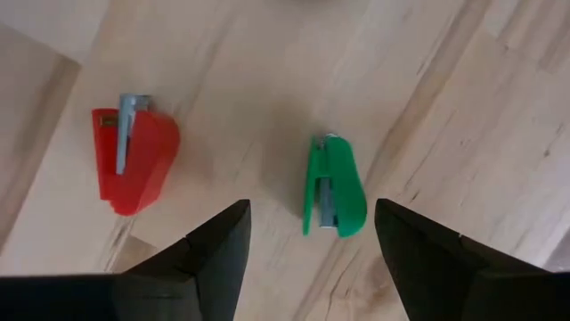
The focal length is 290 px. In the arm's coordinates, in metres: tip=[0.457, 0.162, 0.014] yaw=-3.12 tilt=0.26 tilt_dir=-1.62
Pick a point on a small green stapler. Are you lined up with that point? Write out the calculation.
Small green stapler: at (334, 186)
Where the gripper would land: (316, 205)
Offset right in the picture ~ 0.006 m
Offset up in the picture ~ 0.009 m
Picture right, in the arm's axes = (cos(yaw), sin(yaw)) = (cos(-3.12), sin(-3.12)) = (-1.000, -0.022)
Picture up, in the arm's axes = (-sin(yaw), cos(yaw)) = (0.022, -1.000)
Move = offset right * picture right + offset up * picture up = 0.006 * (-1.000, -0.022) + 0.009 * (0.022, -1.000) = (-0.006, -0.009) m
Goal = tip + move = (0.457, 0.162) + (-0.006, -0.009) = (0.451, 0.153) m
Distance to move = sqrt((-0.006)**2 + (-0.009)**2) = 0.011 m
Lined up (within 0.02 m)? 0.011 < 0.02, so yes
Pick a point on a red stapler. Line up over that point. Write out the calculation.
Red stapler: at (134, 160)
Where the gripper would land: (316, 205)
Offset right in the picture ~ -0.070 m
Offset up in the picture ~ 0.019 m
Picture right, in the arm's axes = (cos(yaw), sin(yaw)) = (cos(-3.12), sin(-3.12)) = (-1.000, -0.022)
Picture up, in the arm's axes = (-sin(yaw), cos(yaw)) = (0.022, -1.000)
Move = offset right * picture right + offset up * picture up = -0.070 * (-1.000, -0.022) + 0.019 * (0.022, -1.000) = (0.070, -0.017) m
Goal = tip + move = (0.457, 0.162) + (0.070, -0.017) = (0.527, 0.145) m
Distance to move = sqrt(0.070**2 + (-0.017)**2) = 0.072 m
Lined up to begin with (within 0.02 m)? 0.072 >= 0.02, so no
